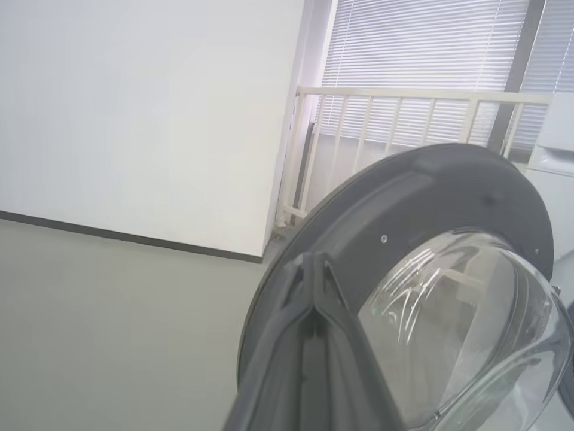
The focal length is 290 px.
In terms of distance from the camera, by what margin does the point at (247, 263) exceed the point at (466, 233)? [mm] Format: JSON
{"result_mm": 1258}
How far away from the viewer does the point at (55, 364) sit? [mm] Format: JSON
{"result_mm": 762}
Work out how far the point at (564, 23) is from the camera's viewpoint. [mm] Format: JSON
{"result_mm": 756}
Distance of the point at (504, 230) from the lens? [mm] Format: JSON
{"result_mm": 292}
